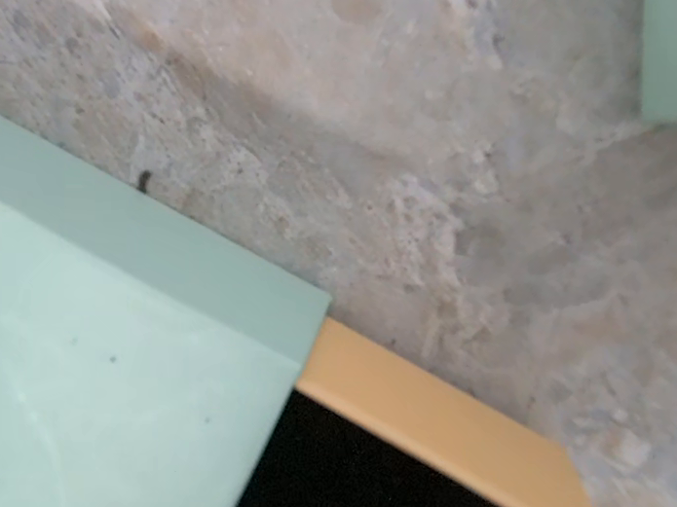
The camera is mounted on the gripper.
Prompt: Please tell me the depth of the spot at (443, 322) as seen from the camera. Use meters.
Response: 0.12 meters

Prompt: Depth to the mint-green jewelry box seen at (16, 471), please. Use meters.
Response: 0.09 meters

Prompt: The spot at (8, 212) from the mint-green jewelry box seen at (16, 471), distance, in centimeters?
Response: 4 centimeters

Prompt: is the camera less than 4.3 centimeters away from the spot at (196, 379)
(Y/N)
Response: N

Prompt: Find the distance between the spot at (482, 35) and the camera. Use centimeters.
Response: 11 centimeters

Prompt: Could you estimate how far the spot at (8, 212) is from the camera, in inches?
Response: 3 inches

